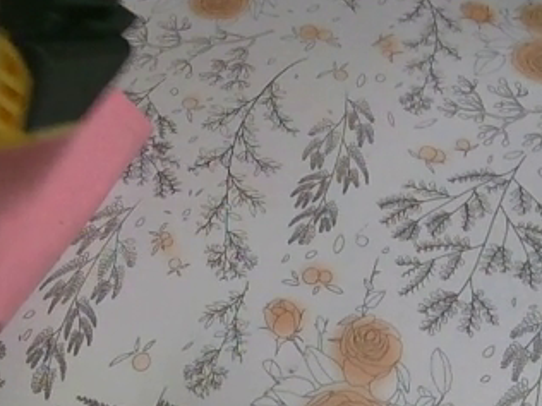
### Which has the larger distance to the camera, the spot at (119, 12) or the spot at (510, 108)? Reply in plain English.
Between the spot at (119, 12) and the spot at (510, 108), the object deeper in the scene is the spot at (510, 108).

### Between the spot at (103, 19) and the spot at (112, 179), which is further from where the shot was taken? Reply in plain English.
Comparing the spot at (112, 179) with the spot at (103, 19), the object at greater depth is the spot at (112, 179).

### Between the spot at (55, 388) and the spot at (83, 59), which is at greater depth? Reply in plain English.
Of the spot at (55, 388) and the spot at (83, 59), the more remote from the camera is the spot at (55, 388).

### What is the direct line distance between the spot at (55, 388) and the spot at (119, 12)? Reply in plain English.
In the real scene, the spot at (55, 388) and the spot at (119, 12) are separated by 15.5 cm, point to point.

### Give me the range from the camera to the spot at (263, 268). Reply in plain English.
Along the camera's viewing axis, the spot at (263, 268) is 31.4 cm out.

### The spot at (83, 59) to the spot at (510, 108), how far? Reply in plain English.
The spot at (510, 108) lies at a distance from the spot at (83, 59) of about 24.9 cm.

